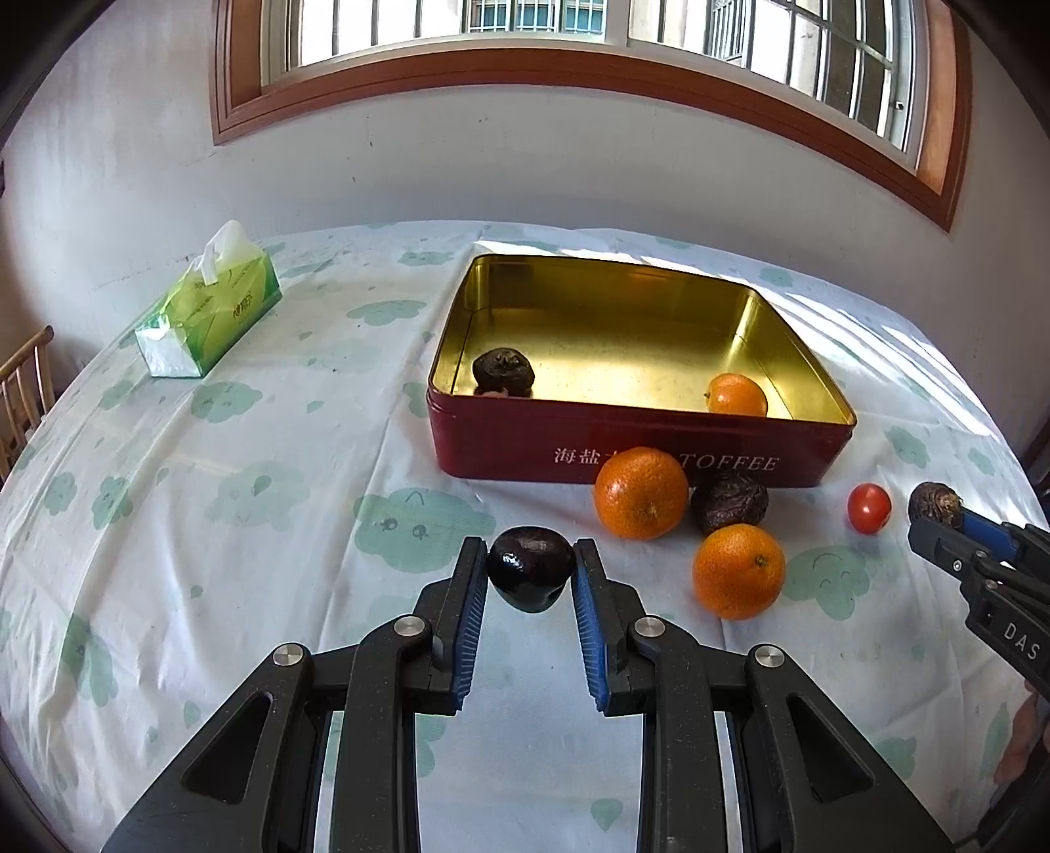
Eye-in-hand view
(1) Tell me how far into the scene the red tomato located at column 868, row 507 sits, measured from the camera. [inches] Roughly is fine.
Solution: ~7 inches
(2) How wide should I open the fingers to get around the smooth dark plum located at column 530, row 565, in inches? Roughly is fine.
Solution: ~1 inch
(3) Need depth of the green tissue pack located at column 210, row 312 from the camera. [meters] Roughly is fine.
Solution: ~0.25 meters
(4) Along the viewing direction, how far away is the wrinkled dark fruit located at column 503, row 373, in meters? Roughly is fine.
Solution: ~0.23 meters
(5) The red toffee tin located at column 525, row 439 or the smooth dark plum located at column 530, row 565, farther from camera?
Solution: the red toffee tin
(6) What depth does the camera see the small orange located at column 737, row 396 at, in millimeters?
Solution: ~213 millimeters
